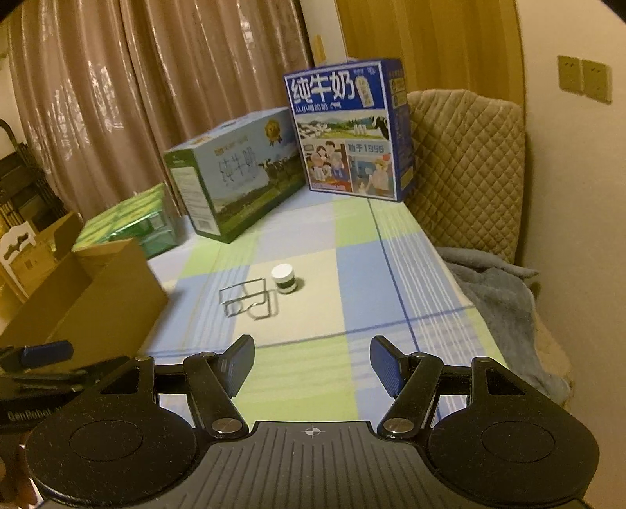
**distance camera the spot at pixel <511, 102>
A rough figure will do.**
It's roughly 52cm from the lens.

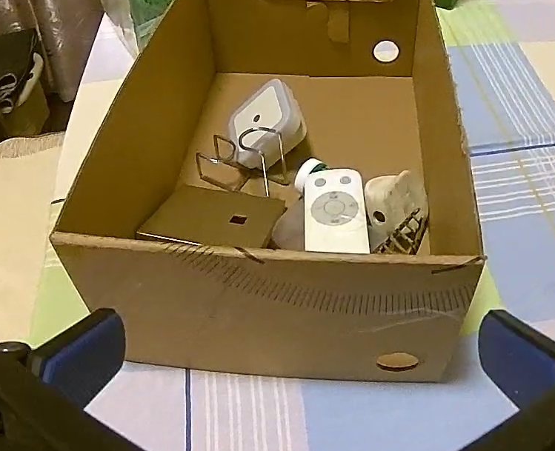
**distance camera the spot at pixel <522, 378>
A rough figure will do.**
It's roughly 11cm from the lens.

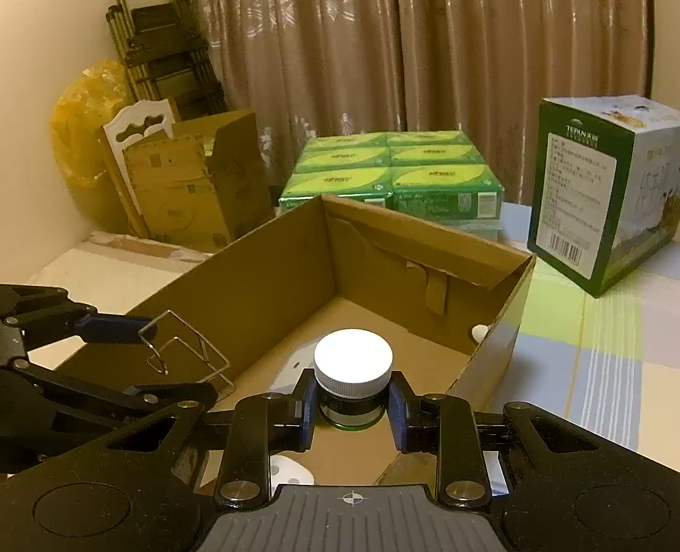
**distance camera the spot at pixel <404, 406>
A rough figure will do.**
It's roughly 10cm from the lens.

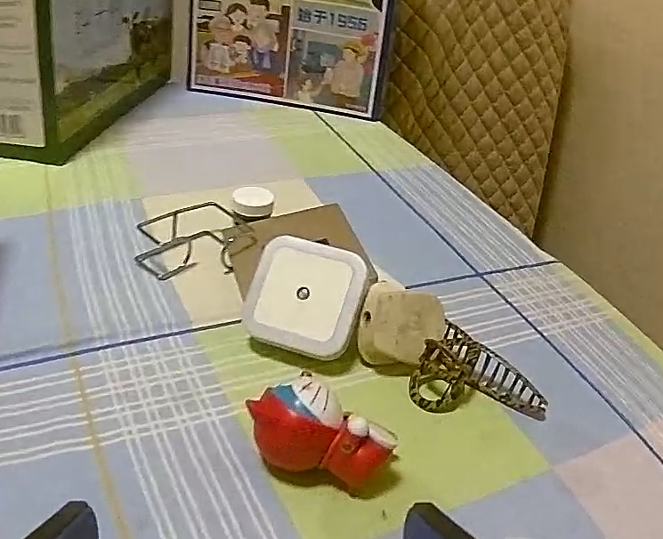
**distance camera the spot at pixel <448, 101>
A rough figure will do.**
It's roughly 90cm from the lens.

